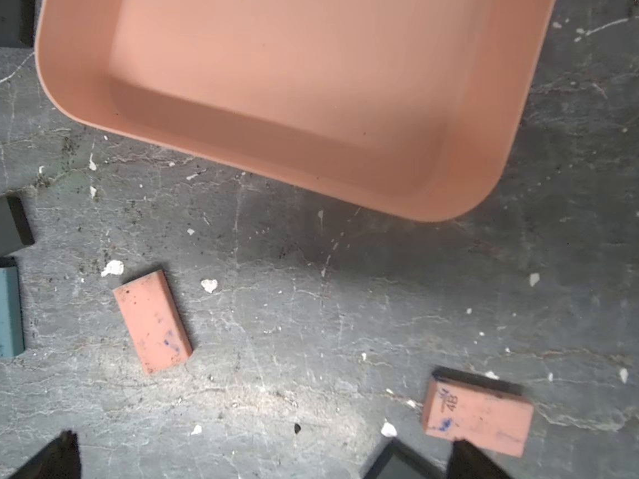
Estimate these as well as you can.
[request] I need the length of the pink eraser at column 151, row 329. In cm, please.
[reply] 4 cm
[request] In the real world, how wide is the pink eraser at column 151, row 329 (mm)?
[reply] 27 mm
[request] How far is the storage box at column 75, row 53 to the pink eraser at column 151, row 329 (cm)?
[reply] 12 cm
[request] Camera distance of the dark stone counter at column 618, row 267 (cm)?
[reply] 18 cm
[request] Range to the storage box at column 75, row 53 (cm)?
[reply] 16 cm
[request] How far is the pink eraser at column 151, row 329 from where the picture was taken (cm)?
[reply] 19 cm
